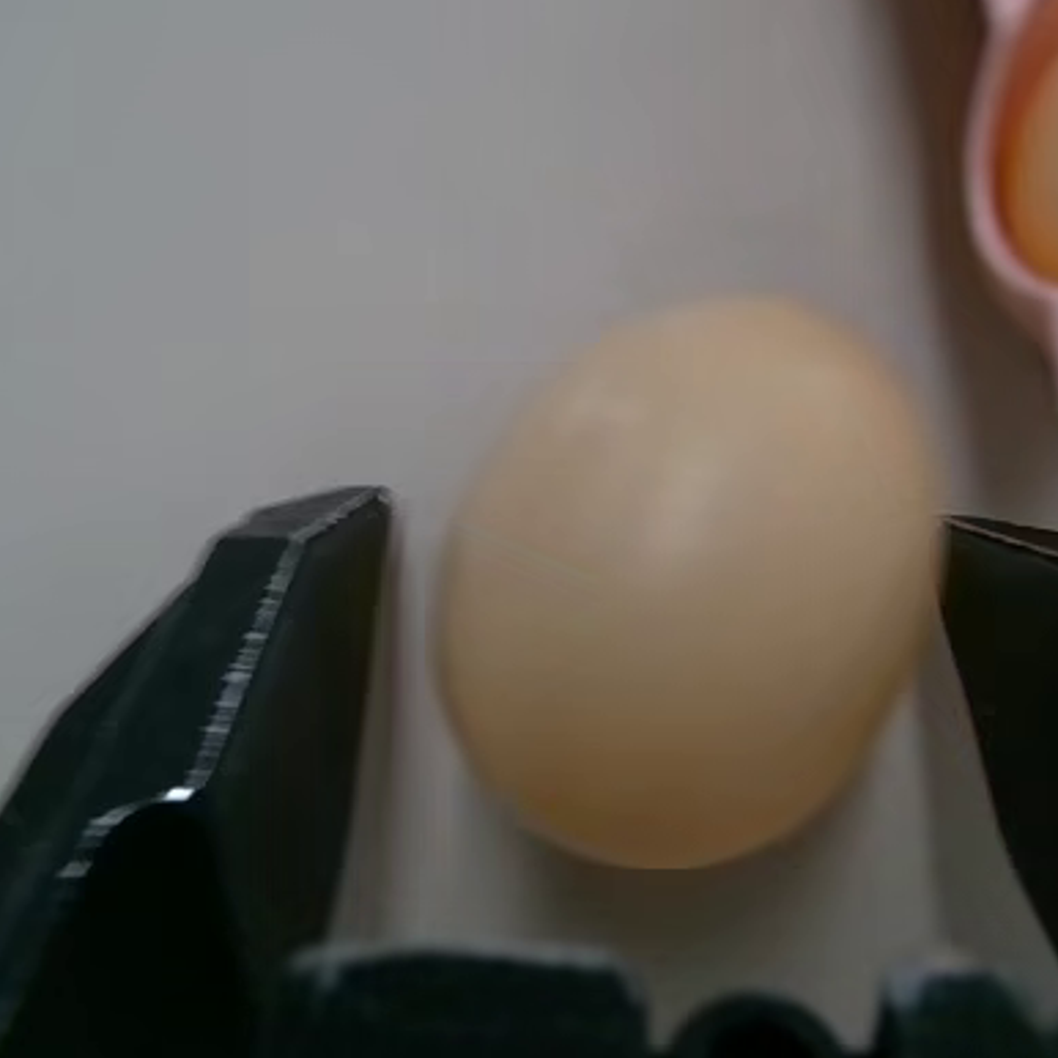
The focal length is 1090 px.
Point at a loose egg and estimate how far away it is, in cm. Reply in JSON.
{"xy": [681, 571], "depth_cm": 7.5}
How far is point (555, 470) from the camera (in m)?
0.081
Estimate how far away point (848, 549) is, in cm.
7.9
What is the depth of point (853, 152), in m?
0.120
